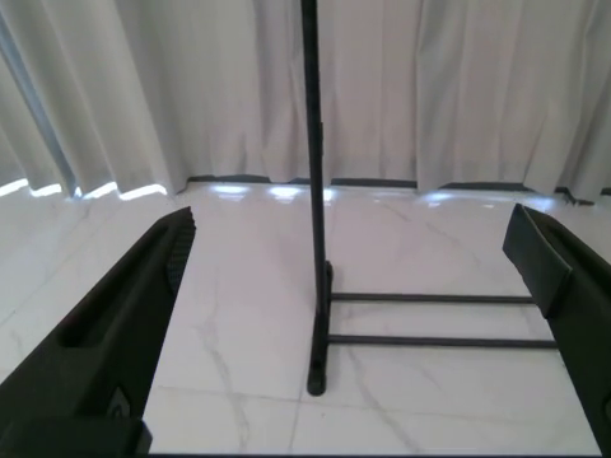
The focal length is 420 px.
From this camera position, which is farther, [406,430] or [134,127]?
[134,127]

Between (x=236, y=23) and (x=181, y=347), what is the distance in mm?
984

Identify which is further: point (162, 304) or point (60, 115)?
point (60, 115)

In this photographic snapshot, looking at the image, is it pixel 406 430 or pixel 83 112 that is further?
pixel 83 112

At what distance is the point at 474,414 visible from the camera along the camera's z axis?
2.650 ft

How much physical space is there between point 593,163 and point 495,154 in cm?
30.1

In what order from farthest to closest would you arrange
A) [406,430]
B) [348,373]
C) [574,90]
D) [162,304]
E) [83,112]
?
1. [83,112]
2. [574,90]
3. [348,373]
4. [406,430]
5. [162,304]

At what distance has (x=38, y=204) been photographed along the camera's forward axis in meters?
1.570

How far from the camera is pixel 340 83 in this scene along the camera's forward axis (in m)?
1.420

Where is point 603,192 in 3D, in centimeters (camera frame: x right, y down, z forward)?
(106.3, -13.0, 143.1)

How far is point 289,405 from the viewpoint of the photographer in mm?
849

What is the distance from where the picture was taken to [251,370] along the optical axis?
925 millimetres

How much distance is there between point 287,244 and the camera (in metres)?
1.313

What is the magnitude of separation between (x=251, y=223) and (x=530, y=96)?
1023 mm

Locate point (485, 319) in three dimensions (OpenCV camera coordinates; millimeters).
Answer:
(447, 226, 1008)

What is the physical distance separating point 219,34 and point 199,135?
37.1cm

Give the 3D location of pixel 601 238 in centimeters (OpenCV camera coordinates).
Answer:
(91.9, 2.9, 124.7)

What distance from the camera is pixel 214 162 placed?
5.289 feet

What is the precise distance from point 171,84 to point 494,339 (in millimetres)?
1278

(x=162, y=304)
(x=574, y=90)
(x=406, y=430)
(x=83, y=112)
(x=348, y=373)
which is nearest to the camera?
(x=162, y=304)

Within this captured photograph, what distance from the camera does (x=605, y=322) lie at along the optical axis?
5.83 inches

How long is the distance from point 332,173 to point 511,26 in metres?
0.739

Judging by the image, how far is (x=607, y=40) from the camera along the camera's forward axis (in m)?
1.165
